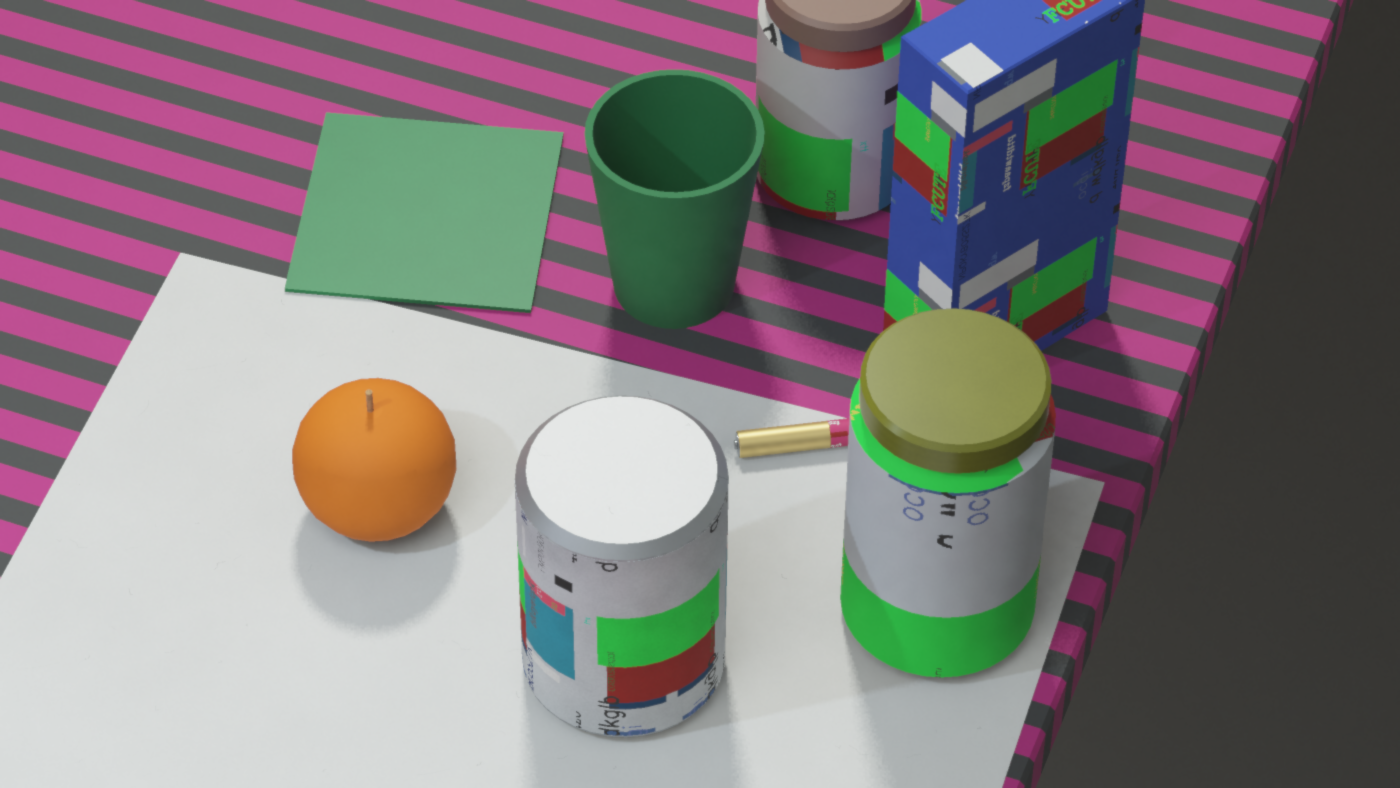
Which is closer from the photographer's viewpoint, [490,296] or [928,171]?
[928,171]

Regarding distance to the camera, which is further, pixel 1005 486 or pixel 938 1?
pixel 938 1

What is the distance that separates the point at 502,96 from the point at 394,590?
0.853 ft

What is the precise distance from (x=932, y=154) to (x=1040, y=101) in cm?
4.3

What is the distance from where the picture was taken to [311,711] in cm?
149.8

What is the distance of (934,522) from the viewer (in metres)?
1.436

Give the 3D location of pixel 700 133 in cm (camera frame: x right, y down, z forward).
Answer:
(0.0, -10.1, 160.9)

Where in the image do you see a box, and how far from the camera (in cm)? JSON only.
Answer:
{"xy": [1012, 161], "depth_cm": 151.1}

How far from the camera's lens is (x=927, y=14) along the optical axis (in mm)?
1737

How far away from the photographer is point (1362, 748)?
2.648m

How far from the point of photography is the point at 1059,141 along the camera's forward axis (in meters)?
1.524

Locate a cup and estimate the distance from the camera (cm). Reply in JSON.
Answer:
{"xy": [674, 152], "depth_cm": 161.8}

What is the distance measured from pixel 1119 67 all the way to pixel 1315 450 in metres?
1.328

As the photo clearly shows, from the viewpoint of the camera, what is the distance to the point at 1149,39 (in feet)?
5.670

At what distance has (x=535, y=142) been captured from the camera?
168.3 centimetres

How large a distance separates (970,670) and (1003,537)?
7.3 centimetres

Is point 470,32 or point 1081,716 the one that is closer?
point 470,32

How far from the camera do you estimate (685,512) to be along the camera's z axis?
141.8cm

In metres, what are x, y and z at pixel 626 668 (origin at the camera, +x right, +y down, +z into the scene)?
(-0.026, 0.096, 1.456)
